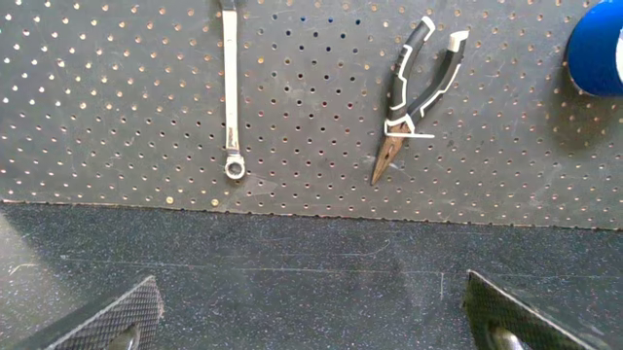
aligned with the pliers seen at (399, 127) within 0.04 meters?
Nope.

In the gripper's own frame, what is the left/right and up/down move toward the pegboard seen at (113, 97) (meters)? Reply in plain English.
Move 0.211 meters left and 0.003 meters up to align with the pegboard.

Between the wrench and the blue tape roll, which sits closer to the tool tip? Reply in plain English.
The wrench is the nearer one.

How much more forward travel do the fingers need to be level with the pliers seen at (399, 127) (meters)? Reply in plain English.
I'd say 0.242 meters.

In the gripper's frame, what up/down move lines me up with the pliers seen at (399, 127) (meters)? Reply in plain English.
In the end effector's frame, the vertical correction needed to align with the pliers seen at (399, 127) is 0.025 meters down.

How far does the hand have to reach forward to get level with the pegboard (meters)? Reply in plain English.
Close to 0.237 meters.

